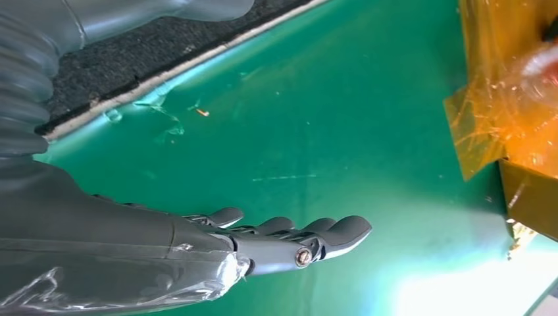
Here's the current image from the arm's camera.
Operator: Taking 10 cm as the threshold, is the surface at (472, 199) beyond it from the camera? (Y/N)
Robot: Y.
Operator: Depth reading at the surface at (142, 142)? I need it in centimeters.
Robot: Roughly 13.4 cm.
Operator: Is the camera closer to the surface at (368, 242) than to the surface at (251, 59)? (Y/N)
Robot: N.
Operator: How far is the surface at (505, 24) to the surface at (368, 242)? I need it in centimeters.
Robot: Roughly 25.6 cm.
